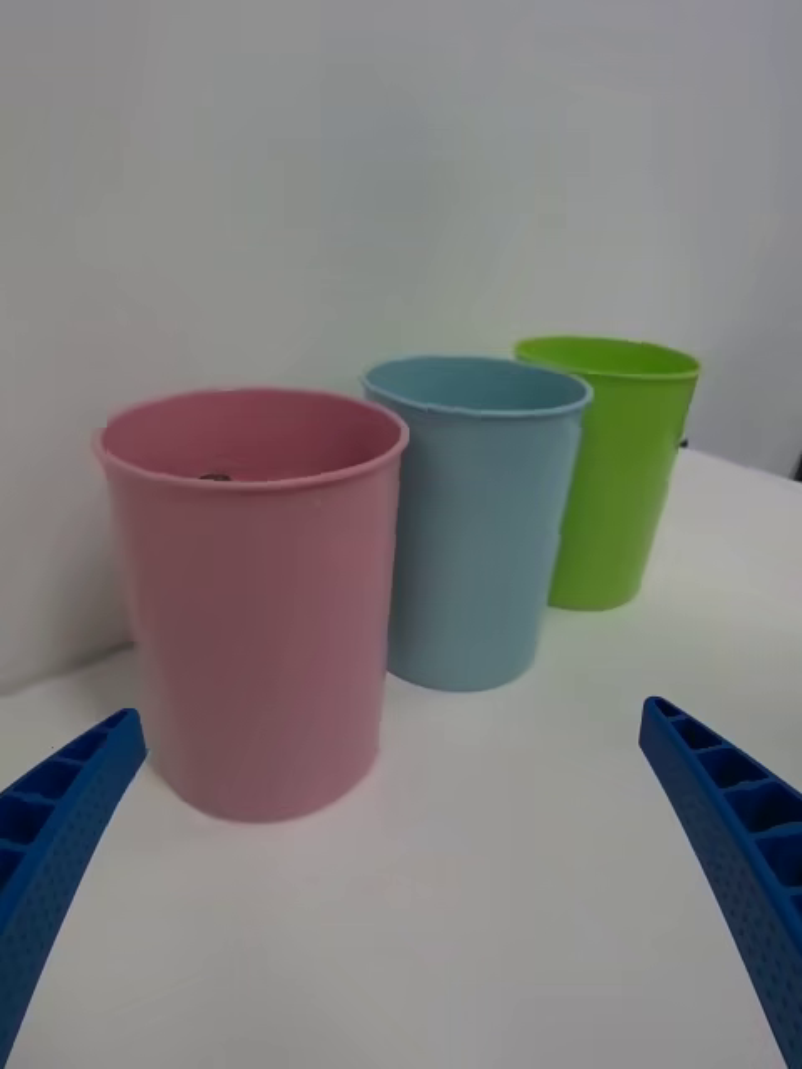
* **the pink bin @ (259, 612) width estimate (inches):** 5.7
* **depth at the light blue bin @ (478, 528) (inches):** 17.5
* **range the pink bin @ (259, 612) to the light blue bin @ (478, 528) (inches):** 6.9
* **the pink bin @ (259, 612) actual length (inches):** 10.6
